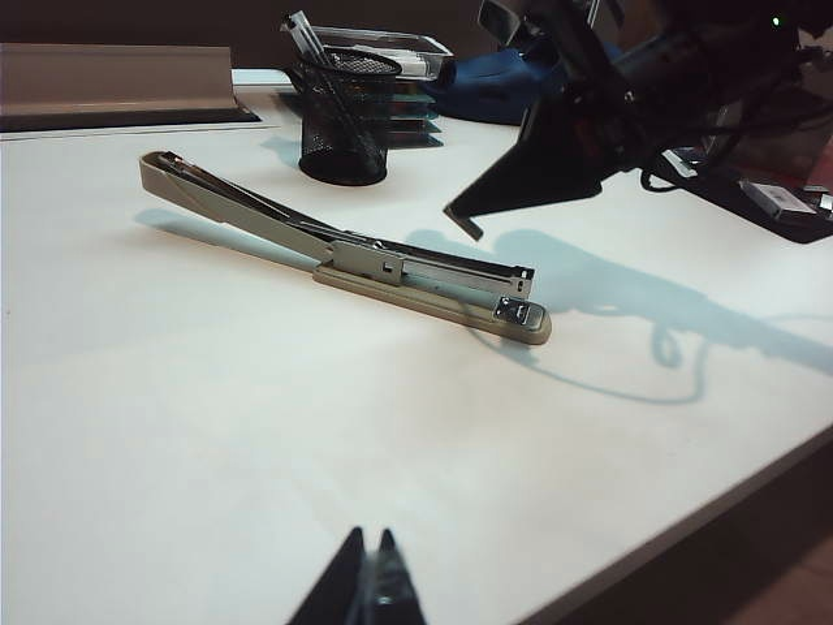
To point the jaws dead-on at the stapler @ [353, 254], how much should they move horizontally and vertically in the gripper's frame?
4.2 centimeters to the left, then 7.4 centimeters down
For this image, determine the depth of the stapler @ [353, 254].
38.8 centimeters
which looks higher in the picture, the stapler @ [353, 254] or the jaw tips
the stapler @ [353, 254]
